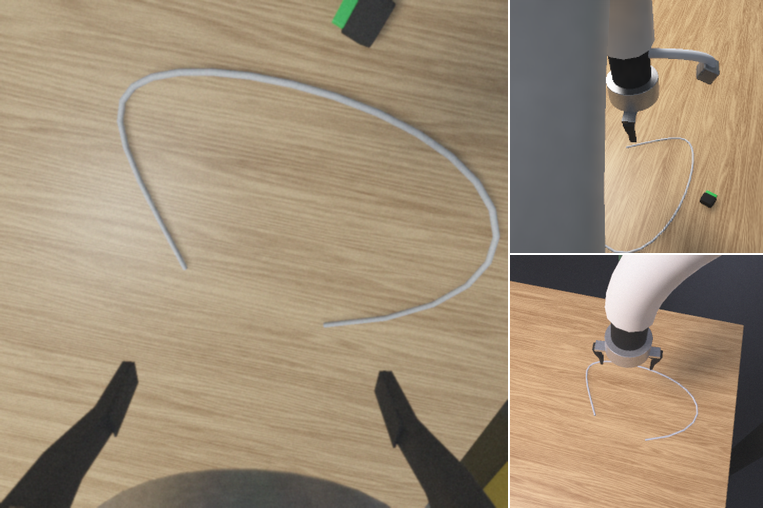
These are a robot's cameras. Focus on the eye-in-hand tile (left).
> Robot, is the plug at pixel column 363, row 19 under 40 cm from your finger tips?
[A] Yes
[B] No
A
